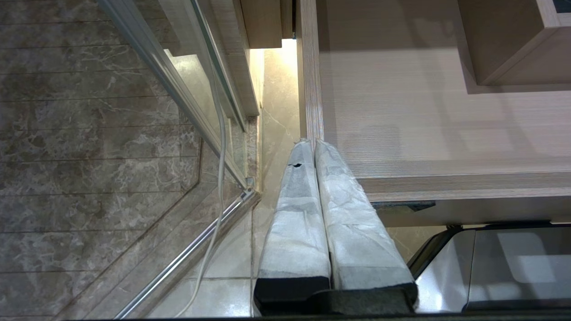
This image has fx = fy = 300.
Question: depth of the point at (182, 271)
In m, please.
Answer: 0.584 metres

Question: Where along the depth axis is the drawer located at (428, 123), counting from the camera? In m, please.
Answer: 0.422 metres

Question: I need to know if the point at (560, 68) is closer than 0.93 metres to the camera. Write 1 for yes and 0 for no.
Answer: 1

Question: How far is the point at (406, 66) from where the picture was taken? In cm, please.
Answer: 44.8 centimetres

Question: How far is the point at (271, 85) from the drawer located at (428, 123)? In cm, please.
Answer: 43.8 centimetres

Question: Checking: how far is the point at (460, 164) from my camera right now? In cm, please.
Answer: 40.4 centimetres

